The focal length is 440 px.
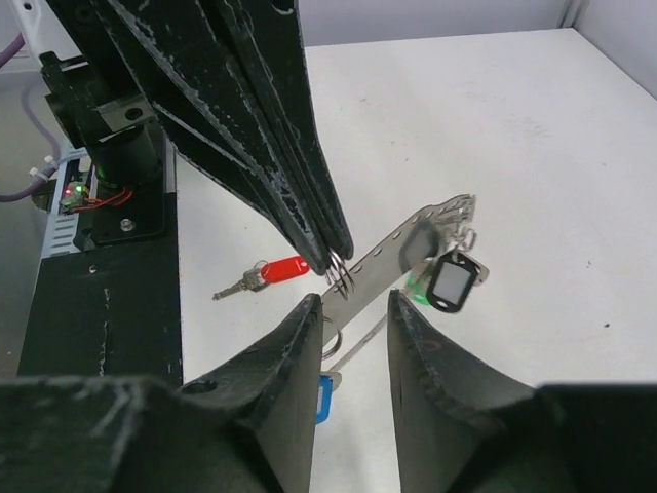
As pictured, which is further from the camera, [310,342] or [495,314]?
[495,314]

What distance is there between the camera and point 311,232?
5.82 inches

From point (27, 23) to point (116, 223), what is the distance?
184mm

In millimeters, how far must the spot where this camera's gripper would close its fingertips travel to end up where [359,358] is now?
243

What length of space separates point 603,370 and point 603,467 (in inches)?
16.56

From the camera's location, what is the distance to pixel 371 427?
0.34 metres

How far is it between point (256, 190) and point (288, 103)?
1.13 inches

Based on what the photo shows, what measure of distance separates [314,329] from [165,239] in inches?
14.97

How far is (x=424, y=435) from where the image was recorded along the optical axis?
0.221 feet

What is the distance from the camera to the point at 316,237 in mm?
150

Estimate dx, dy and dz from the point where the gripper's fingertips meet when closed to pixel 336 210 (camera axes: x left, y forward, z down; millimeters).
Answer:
(6, 1, -31)

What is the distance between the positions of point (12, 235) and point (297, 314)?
0.46 meters

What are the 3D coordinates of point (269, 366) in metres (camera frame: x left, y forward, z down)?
(0.011, 0.087, 0.023)

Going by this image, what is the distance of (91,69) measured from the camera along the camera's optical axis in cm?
38.0

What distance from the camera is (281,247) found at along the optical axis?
455 millimetres

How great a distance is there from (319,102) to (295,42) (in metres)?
0.51

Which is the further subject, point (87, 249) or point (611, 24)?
point (611, 24)

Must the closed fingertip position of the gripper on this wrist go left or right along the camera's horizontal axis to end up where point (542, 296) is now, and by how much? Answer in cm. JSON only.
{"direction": "right", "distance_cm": 20.0}

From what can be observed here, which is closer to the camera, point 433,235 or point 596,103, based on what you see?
point 433,235

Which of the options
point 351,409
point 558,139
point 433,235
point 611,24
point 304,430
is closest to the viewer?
point 304,430

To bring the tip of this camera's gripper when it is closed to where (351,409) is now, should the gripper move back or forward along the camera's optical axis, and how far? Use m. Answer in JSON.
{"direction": "forward", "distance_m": 0.203}

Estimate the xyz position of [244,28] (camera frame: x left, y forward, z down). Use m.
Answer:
(0.023, 0.124, -0.060)

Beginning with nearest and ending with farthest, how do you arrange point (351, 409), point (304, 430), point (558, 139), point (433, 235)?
1. point (304, 430)
2. point (433, 235)
3. point (351, 409)
4. point (558, 139)

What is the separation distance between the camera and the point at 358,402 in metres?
0.36

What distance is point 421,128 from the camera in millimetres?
580

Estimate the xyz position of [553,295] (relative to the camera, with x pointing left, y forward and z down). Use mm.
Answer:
(-222, 419, 48)

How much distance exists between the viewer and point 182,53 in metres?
0.12
